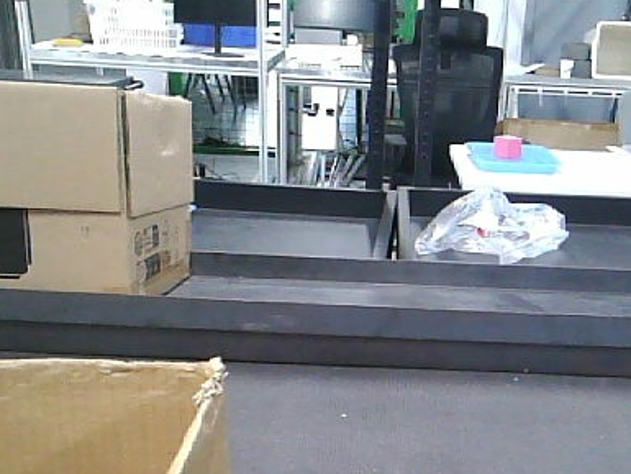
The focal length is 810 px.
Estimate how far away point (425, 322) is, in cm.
90.9
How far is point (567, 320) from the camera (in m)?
0.909
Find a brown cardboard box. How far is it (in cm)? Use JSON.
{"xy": [82, 251], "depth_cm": 90.9}
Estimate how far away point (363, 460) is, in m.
0.752
